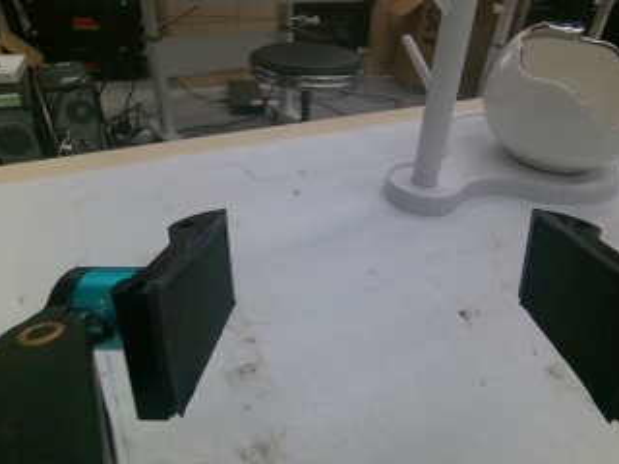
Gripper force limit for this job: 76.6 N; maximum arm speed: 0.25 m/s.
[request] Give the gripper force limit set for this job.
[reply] 76.6 N
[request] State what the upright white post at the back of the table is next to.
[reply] The post is next to a shiny white container with a wavy opening.
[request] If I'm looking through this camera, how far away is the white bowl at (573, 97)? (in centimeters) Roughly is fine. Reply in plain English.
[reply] In this image, the depth of the white bowl at (573, 97) is roughly 28 cm.
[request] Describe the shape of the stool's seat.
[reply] Round
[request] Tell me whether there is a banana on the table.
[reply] No, there is no banana on the table.
